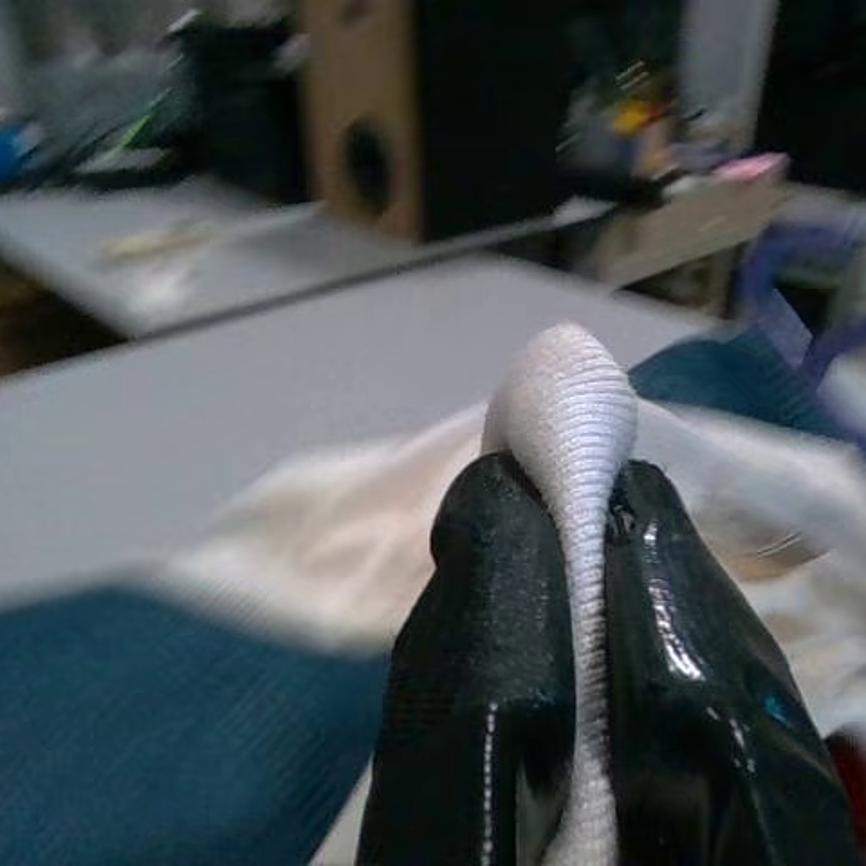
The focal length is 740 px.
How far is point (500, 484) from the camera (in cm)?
7.6
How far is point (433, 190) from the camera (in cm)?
85.1
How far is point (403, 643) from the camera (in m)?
0.065
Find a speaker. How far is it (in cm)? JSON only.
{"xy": [435, 98], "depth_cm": 80.8}
